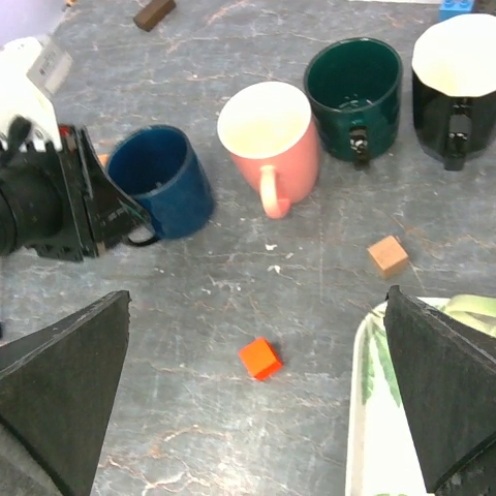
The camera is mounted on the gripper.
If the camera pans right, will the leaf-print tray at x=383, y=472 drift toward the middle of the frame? Yes
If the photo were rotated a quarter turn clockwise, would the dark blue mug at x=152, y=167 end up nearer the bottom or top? Top
